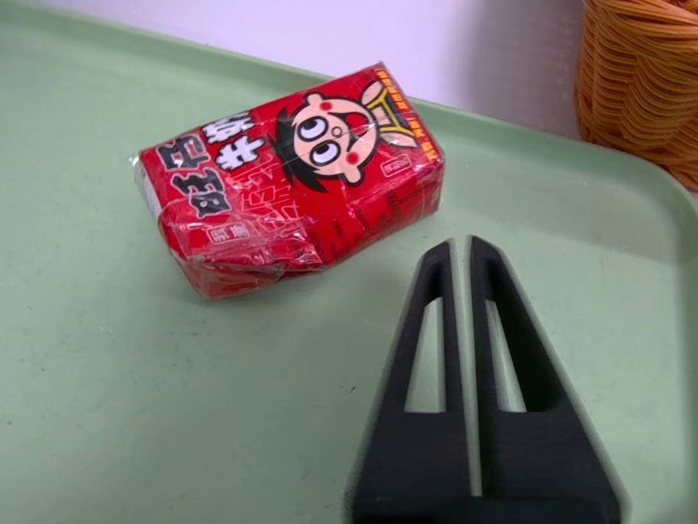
Find the true width of the packet. 0.057 m.
How long is the packet in actual size? 0.088 m.
Looking at this photo, what's the depth of the packet? 0.157 m.
